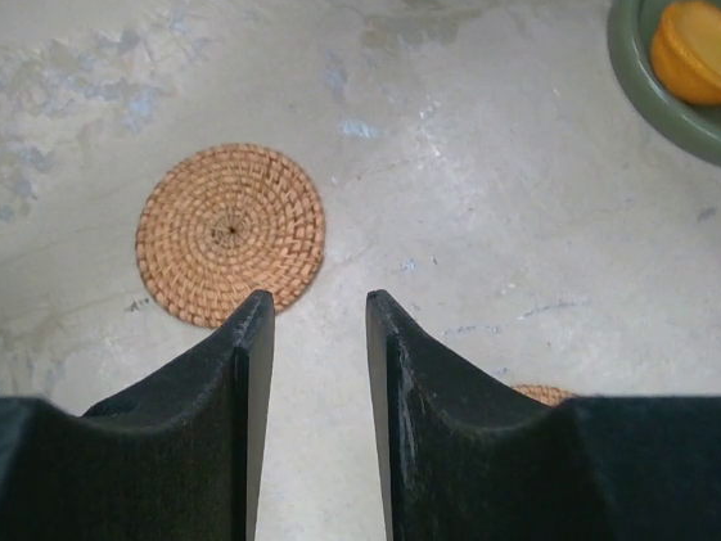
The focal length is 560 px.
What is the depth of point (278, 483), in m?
0.273
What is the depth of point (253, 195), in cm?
31.6
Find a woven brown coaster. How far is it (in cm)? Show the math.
Pixel: (233, 224)
Edges: (138, 257), (321, 209)
Size in pixels = sqrt((321 - 138)^2 + (257 - 209)^2) = 189 px
Physical size: about 10.6 cm
Distance from the camera = focal length * physical size / size in pixels = 560 * 10.6 / 189 = 31.4 cm
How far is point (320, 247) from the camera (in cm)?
30.3
